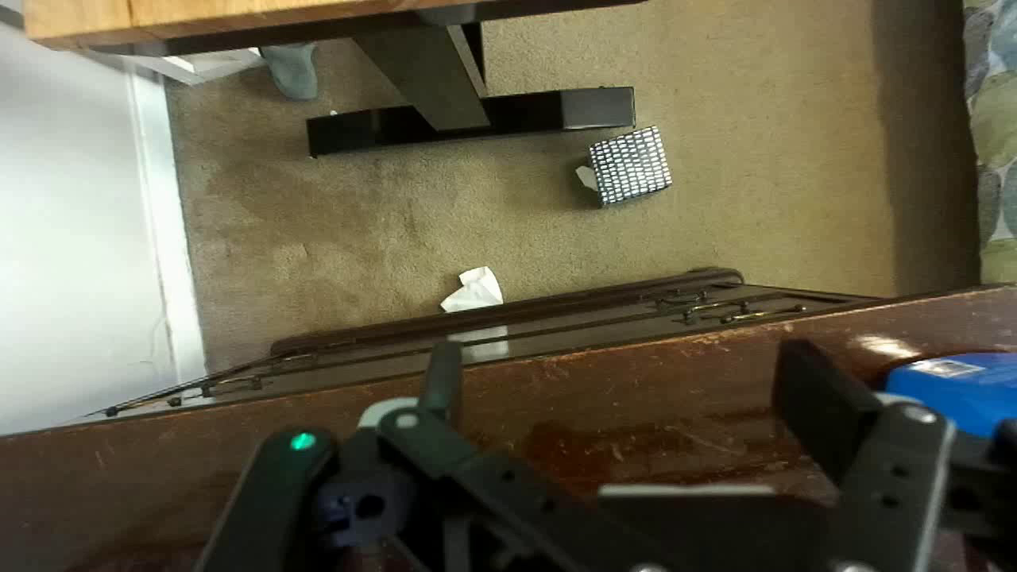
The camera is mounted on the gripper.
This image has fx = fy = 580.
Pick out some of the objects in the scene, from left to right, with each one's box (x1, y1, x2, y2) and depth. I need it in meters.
- wooden table: [0, 286, 1017, 570], 0.450 m
- gray sock: [259, 42, 318, 101], 1.106 m
- white tissue: [441, 266, 504, 312], 1.190 m
- black and white tissue box: [577, 126, 672, 207], 1.114 m
- blue plastic container: [885, 353, 1017, 437], 0.330 m

